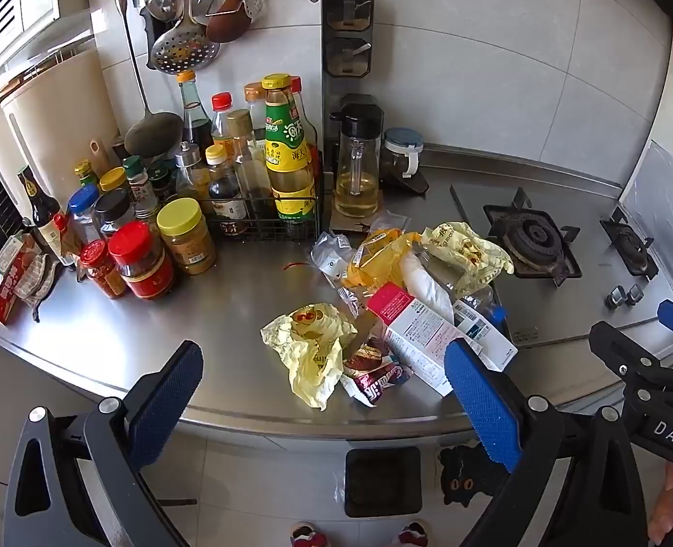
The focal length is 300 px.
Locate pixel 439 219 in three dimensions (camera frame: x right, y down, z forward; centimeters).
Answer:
(20.2, -10.3, 54.9)

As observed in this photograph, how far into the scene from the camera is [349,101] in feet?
1.701

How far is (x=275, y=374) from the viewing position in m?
0.356

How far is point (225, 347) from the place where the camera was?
375mm

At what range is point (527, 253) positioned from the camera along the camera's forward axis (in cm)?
47.4

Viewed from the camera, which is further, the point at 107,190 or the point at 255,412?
the point at 107,190

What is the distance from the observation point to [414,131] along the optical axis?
22.49 inches

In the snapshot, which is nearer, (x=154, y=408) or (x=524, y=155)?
(x=154, y=408)

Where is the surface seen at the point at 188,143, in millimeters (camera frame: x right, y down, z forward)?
(-244, -214, 413)

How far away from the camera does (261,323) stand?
0.401 meters

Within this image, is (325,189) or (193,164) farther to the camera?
(325,189)

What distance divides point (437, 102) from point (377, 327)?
0.516 m

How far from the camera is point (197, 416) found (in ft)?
1.019

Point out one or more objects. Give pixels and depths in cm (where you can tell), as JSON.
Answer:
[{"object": "yellow bag", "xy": [374, 256], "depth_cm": 36.4}, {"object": "oil jug", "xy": [358, 165], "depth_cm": 44.3}, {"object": "black bin", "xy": [383, 480], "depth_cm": 72.8}, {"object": "wire rack", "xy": [267, 218]}, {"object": "crumpled yellow wrapper", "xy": [311, 348], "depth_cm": 32.3}, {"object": "steel counter", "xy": [228, 295], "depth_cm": 42.9}]

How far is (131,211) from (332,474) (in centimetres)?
103.7

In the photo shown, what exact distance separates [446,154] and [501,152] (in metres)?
0.167

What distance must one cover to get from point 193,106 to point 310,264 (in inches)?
12.79

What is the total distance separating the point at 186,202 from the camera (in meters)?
0.402
